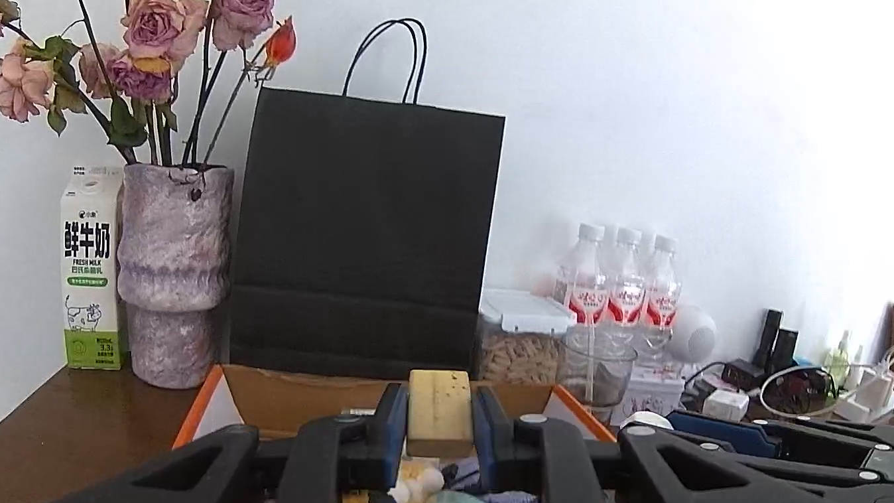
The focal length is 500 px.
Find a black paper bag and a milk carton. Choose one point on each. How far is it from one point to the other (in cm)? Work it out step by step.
Black paper bag: pixel (365, 212), depth: about 47.8 cm
Milk carton: pixel (93, 194), depth: about 43.4 cm
Offset across the image: about 30.3 cm
Depth offset = 47.8 - 43.4 = 4.4 cm
Distance = sqrt(offset across the image^2 + depth offset^2) = sqrt(30.3^2 + 4.4^2) = 30.6 cm
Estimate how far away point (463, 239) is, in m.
0.49
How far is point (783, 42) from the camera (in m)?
0.63
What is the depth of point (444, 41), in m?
0.55
